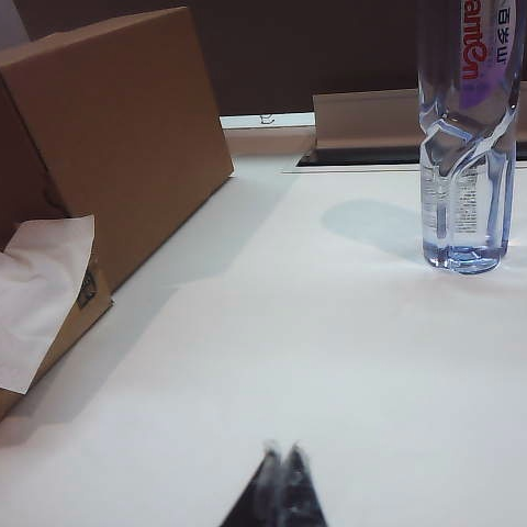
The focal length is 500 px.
How much more must the gripper move forward for its fingers to be level with the bottle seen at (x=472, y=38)? Use inches.
roughly 9.3 inches

Does reaching the brown cardboard box seen at (x=99, y=120) mean moving the hand left or right?
left

Depth to the brown cardboard box seen at (x=99, y=120), please. Use inches.
roughly 14.4 inches

